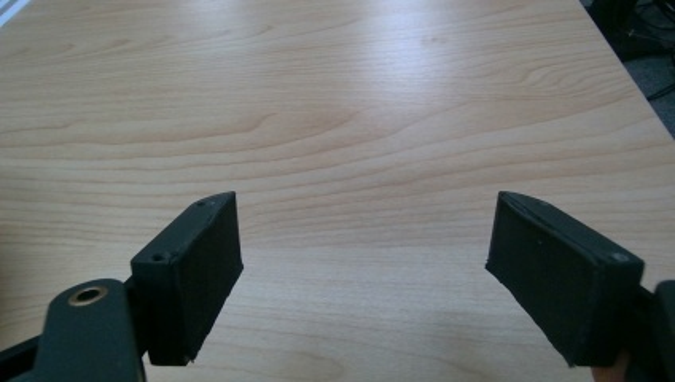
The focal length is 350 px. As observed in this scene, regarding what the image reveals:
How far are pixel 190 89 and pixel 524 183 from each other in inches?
8.07

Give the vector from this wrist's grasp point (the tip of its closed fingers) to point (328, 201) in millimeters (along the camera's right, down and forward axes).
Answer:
(-13, -1, 52)

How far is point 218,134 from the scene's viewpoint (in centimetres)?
20.0

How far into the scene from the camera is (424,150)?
0.573 ft

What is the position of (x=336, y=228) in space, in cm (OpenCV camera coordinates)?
(0.0, 1.7, 15.6)

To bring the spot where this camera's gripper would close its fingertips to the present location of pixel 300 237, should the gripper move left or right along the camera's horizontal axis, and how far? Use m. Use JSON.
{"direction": "left", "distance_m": 0.025}

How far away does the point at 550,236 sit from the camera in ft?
0.236

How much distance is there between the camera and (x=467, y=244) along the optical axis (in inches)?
5.66

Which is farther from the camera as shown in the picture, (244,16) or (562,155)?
(244,16)

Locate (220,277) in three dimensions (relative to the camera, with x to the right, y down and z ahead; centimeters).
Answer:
(-2.7, 2.1, 8.1)

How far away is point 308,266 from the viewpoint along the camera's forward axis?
14.7cm

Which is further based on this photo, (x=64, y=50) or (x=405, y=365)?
(x=64, y=50)

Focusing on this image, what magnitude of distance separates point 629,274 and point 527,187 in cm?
10.2

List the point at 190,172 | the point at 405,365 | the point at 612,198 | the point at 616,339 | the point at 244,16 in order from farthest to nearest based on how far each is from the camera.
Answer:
the point at 244,16, the point at 190,172, the point at 612,198, the point at 405,365, the point at 616,339

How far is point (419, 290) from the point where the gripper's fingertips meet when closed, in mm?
46

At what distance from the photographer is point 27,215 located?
182mm

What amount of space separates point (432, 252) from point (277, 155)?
3.68 inches

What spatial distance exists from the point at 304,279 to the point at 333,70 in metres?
0.137

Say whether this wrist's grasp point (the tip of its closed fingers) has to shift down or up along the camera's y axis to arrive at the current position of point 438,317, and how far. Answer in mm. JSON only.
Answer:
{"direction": "down", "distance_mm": 41}

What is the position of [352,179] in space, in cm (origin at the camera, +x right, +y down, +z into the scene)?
(0.8, -0.6, 17.0)

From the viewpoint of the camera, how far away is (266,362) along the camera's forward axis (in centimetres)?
12.7

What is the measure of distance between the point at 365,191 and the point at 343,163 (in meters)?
0.021

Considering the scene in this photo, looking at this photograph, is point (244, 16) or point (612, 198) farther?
point (244, 16)

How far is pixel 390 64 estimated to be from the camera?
0.711ft

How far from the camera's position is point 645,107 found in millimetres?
173

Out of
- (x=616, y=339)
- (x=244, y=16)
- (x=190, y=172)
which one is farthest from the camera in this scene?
(x=244, y=16)

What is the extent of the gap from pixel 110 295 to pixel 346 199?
11.3 centimetres
